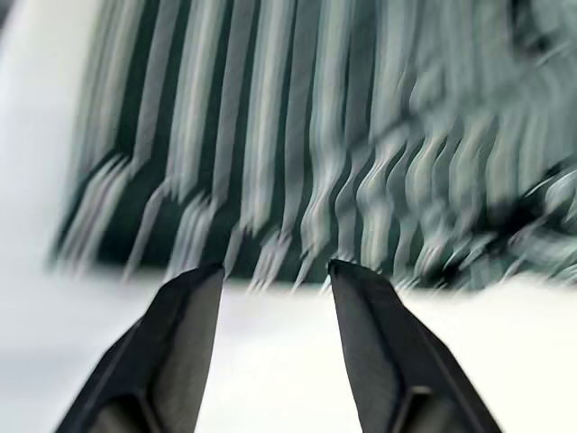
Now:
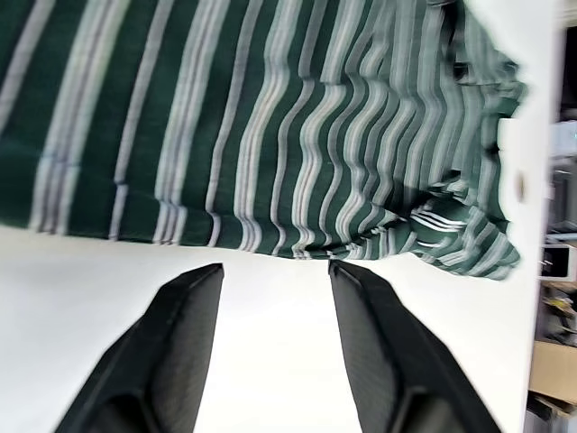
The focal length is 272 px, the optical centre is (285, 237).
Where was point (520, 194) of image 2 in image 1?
out of view
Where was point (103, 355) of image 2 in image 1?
on the gripper
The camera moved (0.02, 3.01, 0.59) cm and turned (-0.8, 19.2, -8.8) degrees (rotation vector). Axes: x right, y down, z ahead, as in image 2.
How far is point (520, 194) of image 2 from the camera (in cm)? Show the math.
Match in image 1: out of view, so can't triangulate
Depth by eye ≈ 39.8 cm
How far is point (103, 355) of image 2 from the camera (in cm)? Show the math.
Match in image 1: it moves with the camera, so can't triangulate
Depth by eye ≈ 6.0 cm
